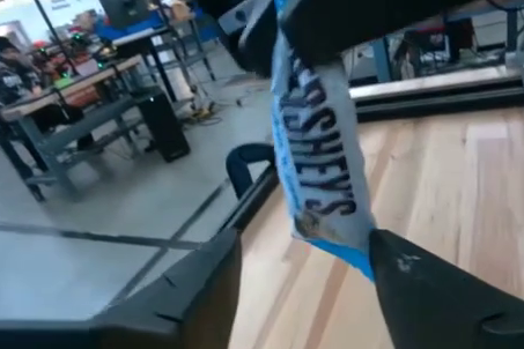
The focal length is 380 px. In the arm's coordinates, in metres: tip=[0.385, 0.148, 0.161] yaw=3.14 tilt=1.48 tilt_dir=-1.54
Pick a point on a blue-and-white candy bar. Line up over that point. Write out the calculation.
Blue-and-white candy bar: pixel (317, 170)
Spot straight below the gripper: below the picture
Error right in the picture ≈ 0.008 m
Error up in the picture ≈ 0.008 m
Picture right, in the arm's axes = (cos(yaw), sin(yaw)) = (cos(3.14), sin(3.14)) = (-1.000, 0.002)
Picture up, in the arm's axes = (-sin(yaw), cos(yaw)) = (-0.002, -1.000)
Move = error right * picture right + error up * picture up = 0.008 * (-1.000, 0.002) + 0.008 * (-0.002, -1.000) = (-0.008, -0.008) m
New position = tip + move = (0.385, 0.148) + (-0.008, -0.008) = (0.377, 0.140) m
Length of the move = sqrt((-0.008)^2 + (-0.008)^2) = 0.011 m
Lined up to begin with (within 0.02 m)? 0.011 < 0.02, so yes
